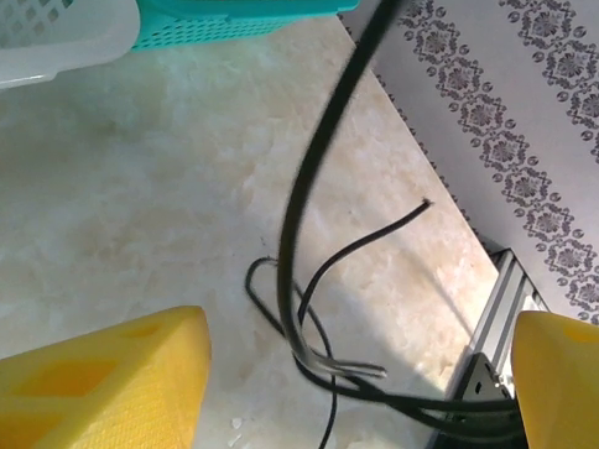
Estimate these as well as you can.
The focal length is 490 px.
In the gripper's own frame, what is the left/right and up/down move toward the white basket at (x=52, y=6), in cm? left 17 centimetres / up 3 centimetres
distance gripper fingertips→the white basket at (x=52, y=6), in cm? 27 centimetres
